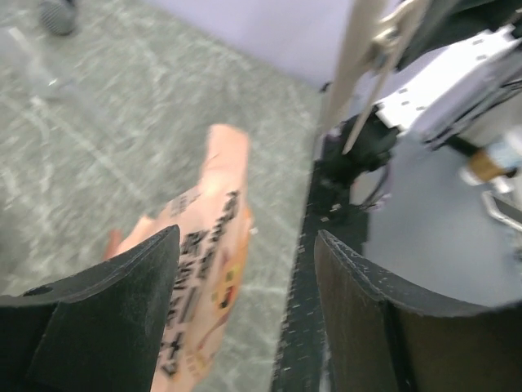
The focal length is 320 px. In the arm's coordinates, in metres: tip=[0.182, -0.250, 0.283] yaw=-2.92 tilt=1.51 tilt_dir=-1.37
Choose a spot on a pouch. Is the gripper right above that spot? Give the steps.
Pouch: at (204, 269)
Spot straight below the gripper: (199, 306)
Error right in the picture ≈ -0.002 m
Error up in the picture ≈ 0.021 m
Picture right, in the arm's axes = (cos(yaw), sin(yaw)) = (cos(-2.92), sin(-2.92)) = (-0.976, -0.220)
Picture up, in the arm's axes = (-sin(yaw), cos(yaw)) = (0.220, -0.976)
Move = error right × picture right + error up × picture up = -0.002 × (-0.976, -0.220) + 0.021 × (0.220, -0.976) = (0.007, -0.020) m
Target = tip + move = (0.182, -0.250) + (0.007, -0.020) = (0.189, -0.270) m
Distance to move = √(0.007² + (-0.020)²) = 0.021 m
Lined up (within 0.02 m)? 0.021 ≥ 0.02, so no
